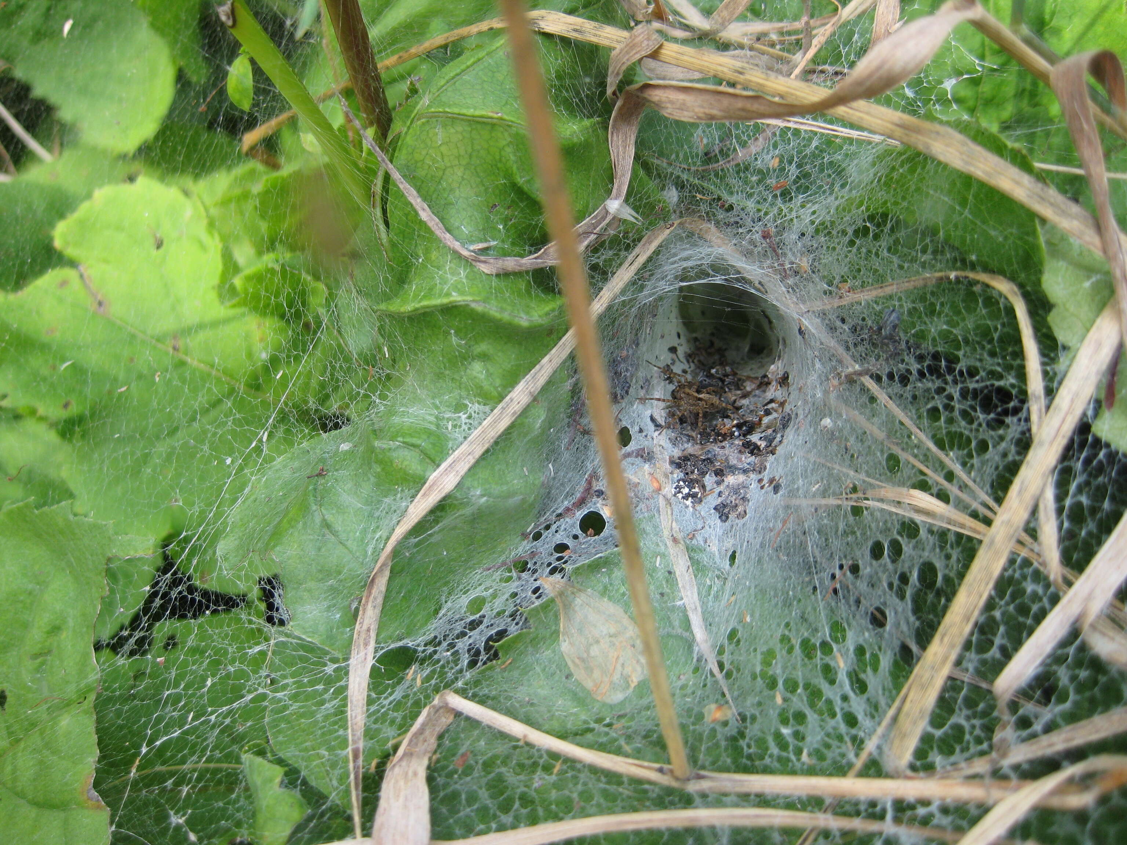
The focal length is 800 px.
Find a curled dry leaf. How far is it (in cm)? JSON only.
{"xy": [597, 641], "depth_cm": 13.2}
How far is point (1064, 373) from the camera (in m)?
0.11
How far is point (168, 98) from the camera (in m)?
0.17
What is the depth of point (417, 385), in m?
0.13
